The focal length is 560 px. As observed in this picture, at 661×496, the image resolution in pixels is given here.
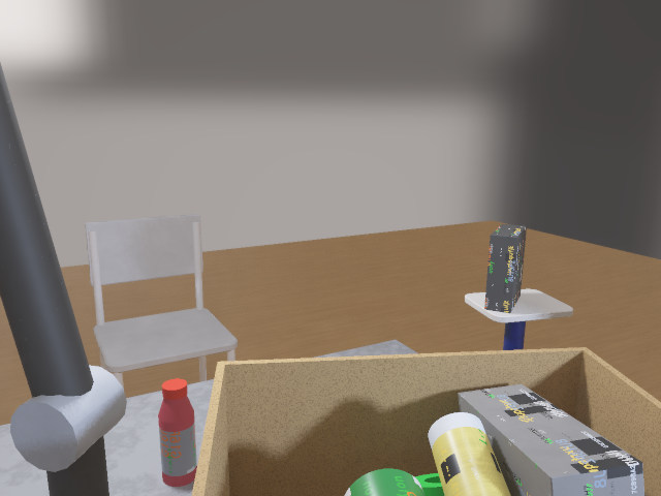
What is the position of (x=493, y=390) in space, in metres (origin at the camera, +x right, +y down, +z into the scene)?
(0.161, 0.141, 0.557)

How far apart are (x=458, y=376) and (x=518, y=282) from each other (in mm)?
166

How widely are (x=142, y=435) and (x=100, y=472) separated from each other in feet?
0.921

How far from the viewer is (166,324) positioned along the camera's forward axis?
212.1cm

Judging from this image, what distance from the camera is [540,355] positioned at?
576 mm

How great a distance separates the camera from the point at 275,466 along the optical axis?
57.2 cm

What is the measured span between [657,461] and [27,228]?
57.1cm

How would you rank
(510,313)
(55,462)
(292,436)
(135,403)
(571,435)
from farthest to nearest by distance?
(135,403)
(510,313)
(292,436)
(55,462)
(571,435)

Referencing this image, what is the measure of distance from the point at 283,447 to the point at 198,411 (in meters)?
0.352

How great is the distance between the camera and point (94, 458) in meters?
0.532

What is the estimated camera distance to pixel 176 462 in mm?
694

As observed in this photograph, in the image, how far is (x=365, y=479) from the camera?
426 mm

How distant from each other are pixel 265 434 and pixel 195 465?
208mm

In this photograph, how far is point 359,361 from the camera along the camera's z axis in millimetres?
555

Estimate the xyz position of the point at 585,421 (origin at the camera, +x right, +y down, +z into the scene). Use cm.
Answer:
(26.2, 17.8, 57.9)

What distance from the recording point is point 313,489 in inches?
22.96

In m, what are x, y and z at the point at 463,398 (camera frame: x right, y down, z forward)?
(0.128, 0.145, 0.544)

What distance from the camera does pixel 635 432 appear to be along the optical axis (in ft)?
1.636

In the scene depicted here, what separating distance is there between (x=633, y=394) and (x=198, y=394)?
662 millimetres

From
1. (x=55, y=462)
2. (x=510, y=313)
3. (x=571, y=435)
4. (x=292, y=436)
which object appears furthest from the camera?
(x=510, y=313)

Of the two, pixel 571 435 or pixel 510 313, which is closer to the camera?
pixel 571 435

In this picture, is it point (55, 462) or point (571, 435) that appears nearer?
point (571, 435)
